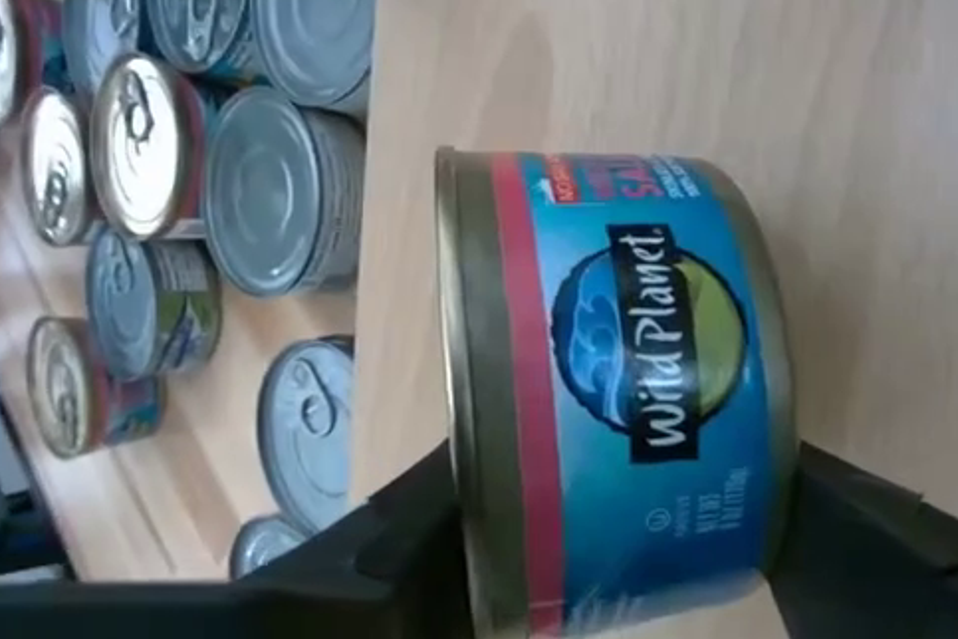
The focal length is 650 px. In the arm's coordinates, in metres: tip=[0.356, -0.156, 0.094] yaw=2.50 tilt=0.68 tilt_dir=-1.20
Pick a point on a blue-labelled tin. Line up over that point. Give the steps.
Blue-labelled tin: pixel (613, 397)
Going straight down, the gripper lands at: (625, 449)
Gap right in the image ≈ 0.012 m
Gap up in the image ≈ 0.012 m
Image right, in the arm's axes = (cos(yaw), sin(yaw)) = (cos(2.50), sin(2.50)) = (-0.801, 0.598)
Image up, in the arm's axes = (-sin(yaw), cos(yaw)) = (-0.598, -0.801)
Move = gap right · image right + gap up · image up = 0.012 · (-0.801, 0.598) + 0.012 · (-0.598, -0.801) = (-0.017, -0.002) m
Target = tip + move = (0.356, -0.156) + (-0.017, -0.002) = (0.339, -0.158) m
Distance to move = √((-0.017)² + (-0.002)²) = 0.017 m
Lined up before the move (within 0.02 m)? 0.017 < 0.02, so yes
